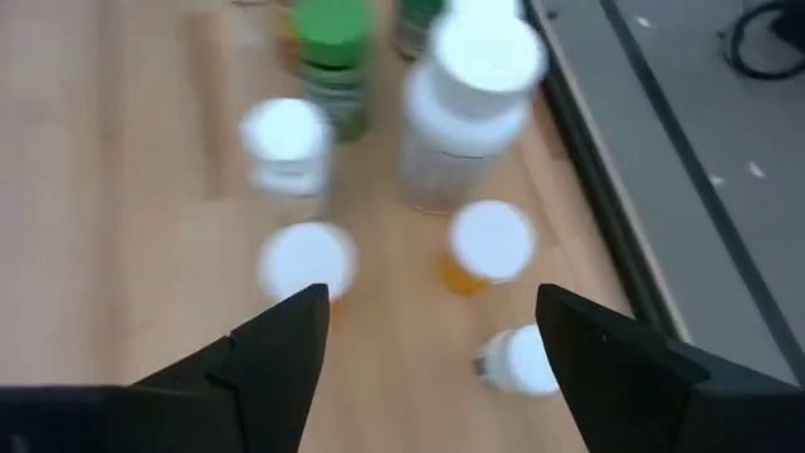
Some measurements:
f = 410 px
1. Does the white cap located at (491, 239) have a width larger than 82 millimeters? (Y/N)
N
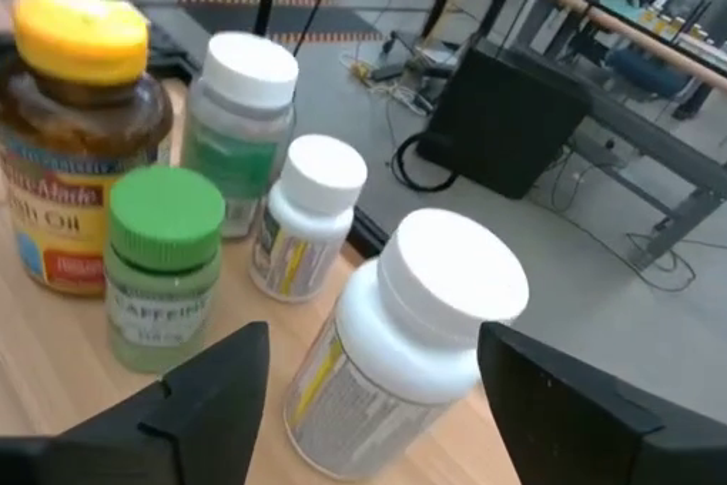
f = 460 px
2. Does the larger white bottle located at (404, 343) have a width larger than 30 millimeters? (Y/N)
Y
